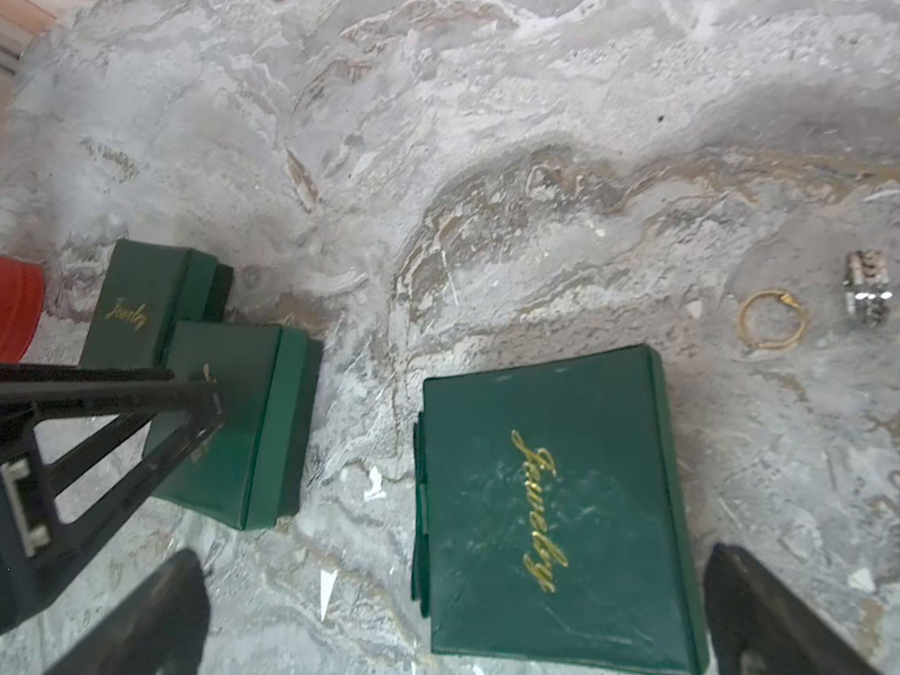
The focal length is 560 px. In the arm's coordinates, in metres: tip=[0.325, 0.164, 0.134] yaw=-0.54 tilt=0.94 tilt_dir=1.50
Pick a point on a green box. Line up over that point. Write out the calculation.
Green box: at (554, 566)
Going straight down, the gripper lands at: (624, 538)
Error right in the picture ~ -0.022 m
Error up in the picture ~ -0.008 m
Picture right, in the arm's axes = (cos(yaw), sin(yaw)) = (cos(-0.54), sin(-0.54)) = (0.858, -0.514)
Picture up, in the arm's axes = (-sin(yaw), cos(yaw)) = (0.514, 0.858)
Move = error right * picture right + error up * picture up = -0.022 * (0.858, -0.514) + (-0.008) * (0.514, 0.858) = (-0.023, 0.004) m
New position = tip + move = (0.325, 0.164) + (-0.023, 0.004) = (0.302, 0.168) m
Length of the move = sqrt((-0.023)**2 + 0.004**2) = 0.023 m
Lined up before the move (within 0.02 m)? 0.023 >= 0.02, so no
